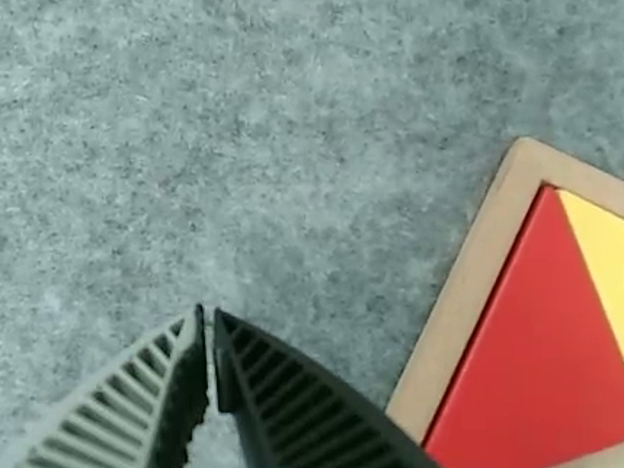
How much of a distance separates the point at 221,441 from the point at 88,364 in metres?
0.04

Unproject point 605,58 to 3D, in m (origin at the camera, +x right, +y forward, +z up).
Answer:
(0.087, 0.203, 0.052)

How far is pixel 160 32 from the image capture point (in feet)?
0.64

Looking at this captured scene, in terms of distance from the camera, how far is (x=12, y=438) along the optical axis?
16.7cm

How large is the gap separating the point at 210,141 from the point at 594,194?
0.11 metres

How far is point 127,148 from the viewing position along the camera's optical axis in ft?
0.61

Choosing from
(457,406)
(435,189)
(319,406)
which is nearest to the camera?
(319,406)

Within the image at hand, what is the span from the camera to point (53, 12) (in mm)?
193

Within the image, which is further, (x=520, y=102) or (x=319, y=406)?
(x=520, y=102)

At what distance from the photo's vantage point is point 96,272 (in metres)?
0.18

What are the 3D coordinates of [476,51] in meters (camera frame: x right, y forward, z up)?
(0.049, 0.201, 0.054)

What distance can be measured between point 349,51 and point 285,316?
8.1 cm

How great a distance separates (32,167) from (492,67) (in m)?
0.14

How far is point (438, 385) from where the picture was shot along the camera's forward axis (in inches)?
6.74

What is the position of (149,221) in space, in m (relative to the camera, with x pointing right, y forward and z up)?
(-0.046, 0.181, 0.003)

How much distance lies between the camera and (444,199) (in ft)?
0.62

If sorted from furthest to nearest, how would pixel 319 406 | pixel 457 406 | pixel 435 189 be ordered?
pixel 435 189 > pixel 457 406 > pixel 319 406

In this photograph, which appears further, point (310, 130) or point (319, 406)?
point (310, 130)

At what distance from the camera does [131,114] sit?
0.616 feet

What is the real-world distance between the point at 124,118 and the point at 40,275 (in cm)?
5.0

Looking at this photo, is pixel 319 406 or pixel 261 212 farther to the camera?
pixel 261 212

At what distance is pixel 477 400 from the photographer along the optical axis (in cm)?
16.9
